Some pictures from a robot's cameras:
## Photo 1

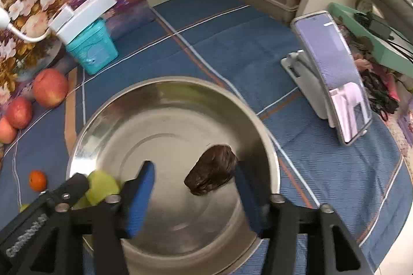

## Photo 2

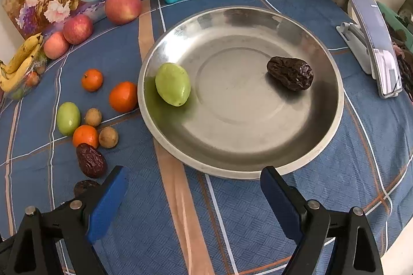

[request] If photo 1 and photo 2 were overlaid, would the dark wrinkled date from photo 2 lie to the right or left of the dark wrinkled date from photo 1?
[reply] Right
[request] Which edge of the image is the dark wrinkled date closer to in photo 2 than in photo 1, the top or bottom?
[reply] Top
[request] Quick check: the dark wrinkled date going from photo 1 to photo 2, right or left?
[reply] Right
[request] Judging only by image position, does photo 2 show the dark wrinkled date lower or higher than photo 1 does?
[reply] Higher
